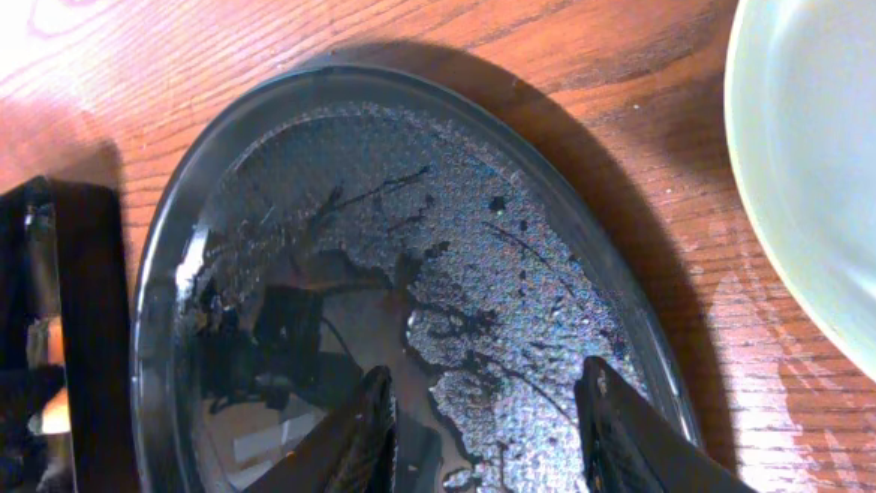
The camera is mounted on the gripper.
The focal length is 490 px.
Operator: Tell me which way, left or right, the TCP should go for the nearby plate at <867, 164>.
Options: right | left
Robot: right
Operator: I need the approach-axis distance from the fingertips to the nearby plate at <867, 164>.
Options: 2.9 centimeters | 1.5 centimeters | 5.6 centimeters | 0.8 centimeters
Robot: 5.6 centimeters
